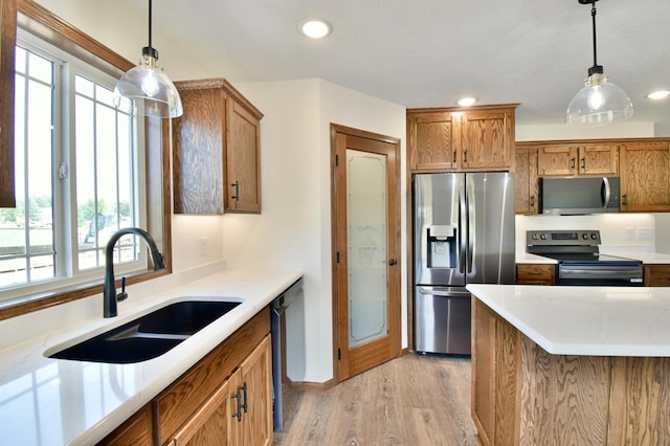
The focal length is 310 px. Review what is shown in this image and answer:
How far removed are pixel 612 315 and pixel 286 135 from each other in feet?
7.09

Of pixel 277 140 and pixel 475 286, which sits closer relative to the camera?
pixel 475 286

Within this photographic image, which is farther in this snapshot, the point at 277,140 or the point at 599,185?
the point at 599,185

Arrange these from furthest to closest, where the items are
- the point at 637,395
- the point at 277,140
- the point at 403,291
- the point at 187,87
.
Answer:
the point at 403,291 > the point at 277,140 > the point at 187,87 > the point at 637,395

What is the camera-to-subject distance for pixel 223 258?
243 centimetres

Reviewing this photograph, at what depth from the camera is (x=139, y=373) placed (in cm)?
78

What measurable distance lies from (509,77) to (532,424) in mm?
2273

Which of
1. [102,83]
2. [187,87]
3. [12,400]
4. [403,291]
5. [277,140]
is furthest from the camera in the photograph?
[403,291]

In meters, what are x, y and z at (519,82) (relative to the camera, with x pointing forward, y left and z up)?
(2.41, -1.45, 1.10)

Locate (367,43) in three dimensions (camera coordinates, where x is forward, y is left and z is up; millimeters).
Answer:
(1866, -200, 1091)

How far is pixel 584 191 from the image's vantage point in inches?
122

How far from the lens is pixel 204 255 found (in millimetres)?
2146

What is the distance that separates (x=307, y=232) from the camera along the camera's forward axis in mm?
2371

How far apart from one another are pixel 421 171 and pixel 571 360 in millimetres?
2068

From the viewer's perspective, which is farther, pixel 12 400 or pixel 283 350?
pixel 283 350

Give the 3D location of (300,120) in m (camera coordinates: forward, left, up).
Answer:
(2.37, 0.26, 0.79)

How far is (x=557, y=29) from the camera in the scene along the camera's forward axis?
68.3 inches

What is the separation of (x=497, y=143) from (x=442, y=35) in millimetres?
1471

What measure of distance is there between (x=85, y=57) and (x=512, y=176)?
3029mm

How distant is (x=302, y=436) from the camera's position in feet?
6.13

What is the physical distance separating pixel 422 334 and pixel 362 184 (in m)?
1.51

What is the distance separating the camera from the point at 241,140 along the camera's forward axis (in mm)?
2020

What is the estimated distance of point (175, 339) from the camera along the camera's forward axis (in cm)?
121
